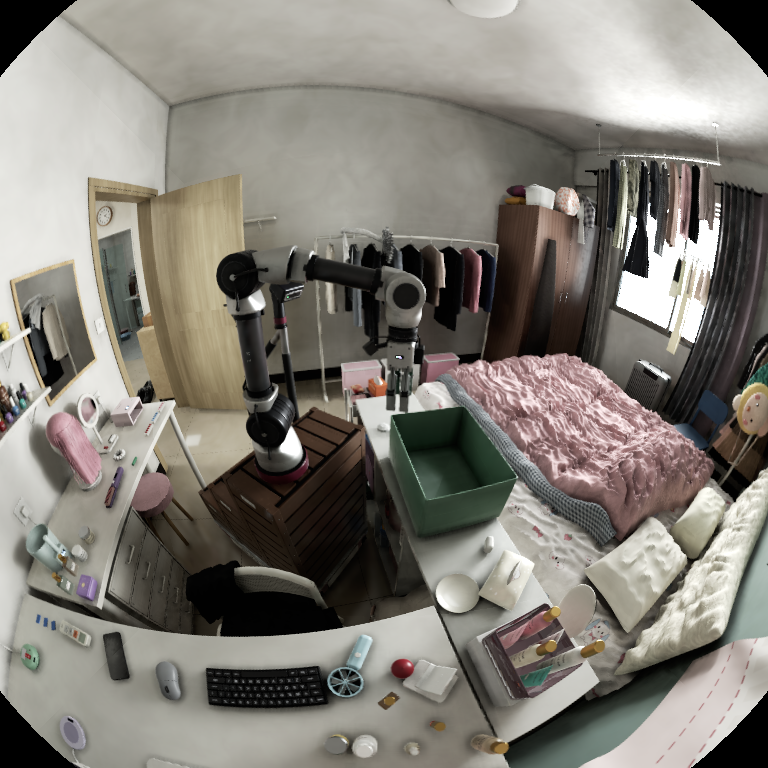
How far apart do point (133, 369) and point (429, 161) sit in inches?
188.52

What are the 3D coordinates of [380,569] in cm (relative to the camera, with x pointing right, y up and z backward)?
(-1.9, -100.2, -138.7)

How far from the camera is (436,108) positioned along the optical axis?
2043 millimetres

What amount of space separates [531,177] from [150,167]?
394.0 cm

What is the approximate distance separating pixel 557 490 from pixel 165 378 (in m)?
3.491

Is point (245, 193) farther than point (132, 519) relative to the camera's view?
Yes

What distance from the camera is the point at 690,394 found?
1785 mm

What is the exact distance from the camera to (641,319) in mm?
2473

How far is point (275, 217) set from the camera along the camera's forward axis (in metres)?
2.227

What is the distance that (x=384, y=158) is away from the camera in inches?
88.44

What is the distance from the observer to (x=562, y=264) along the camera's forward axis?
2.547 metres

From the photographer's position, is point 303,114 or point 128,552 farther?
point 303,114

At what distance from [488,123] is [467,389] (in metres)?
2.937

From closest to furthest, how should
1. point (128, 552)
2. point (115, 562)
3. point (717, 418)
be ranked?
point (115, 562) → point (128, 552) → point (717, 418)

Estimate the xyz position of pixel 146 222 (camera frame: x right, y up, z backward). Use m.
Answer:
(-2.038, 1.386, -1.693)

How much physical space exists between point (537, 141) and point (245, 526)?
4477 millimetres

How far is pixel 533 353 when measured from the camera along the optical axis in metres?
2.867

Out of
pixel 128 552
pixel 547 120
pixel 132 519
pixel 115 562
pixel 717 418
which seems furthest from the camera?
pixel 547 120

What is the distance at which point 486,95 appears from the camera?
68.43 inches

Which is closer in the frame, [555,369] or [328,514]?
[328,514]

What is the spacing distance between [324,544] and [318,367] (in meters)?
2.281

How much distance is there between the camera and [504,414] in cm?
176.9

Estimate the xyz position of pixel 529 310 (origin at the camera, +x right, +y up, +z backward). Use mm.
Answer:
(1484, 750, -2713)
